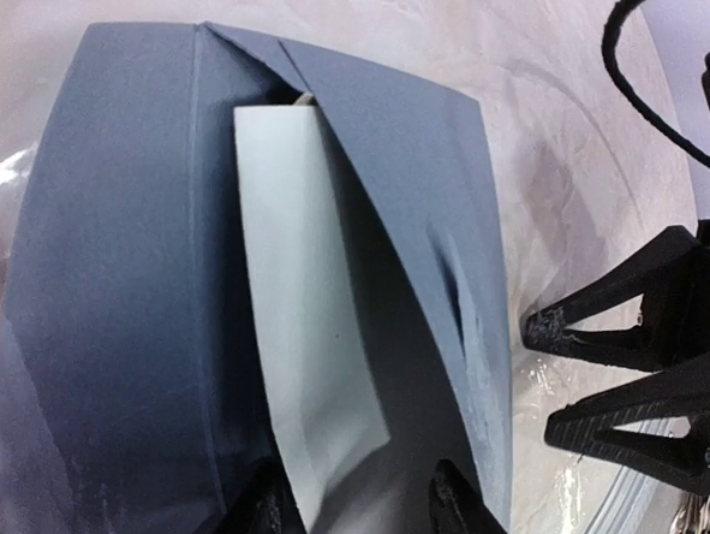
(1) What distance is the spot at pixel (254, 41) from the camera at?
Solution: Roughly 8.7cm
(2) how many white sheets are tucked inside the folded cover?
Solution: just one visible
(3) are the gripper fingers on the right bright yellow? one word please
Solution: black
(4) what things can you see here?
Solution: a folded blue-grey paper cover, a white sheet of paper, black gripper fingers, a black cable and a pale, shiny surface.
(5) Straight-line distance, the white letter at (296, 292) to the envelope at (123, 282)?
Solution: Roughly 3.6cm
(6) More than 4cm between the camera and the white letter at (296, 292)? Return a boolean.
Solution: True
(7) For the spot at pixel (388, 397) and the envelope at (123, 282), whose distance to the camera is larger?
Solution: The spot at pixel (388, 397)
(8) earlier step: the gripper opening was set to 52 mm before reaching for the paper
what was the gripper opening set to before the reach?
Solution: it was set to 52 mm.
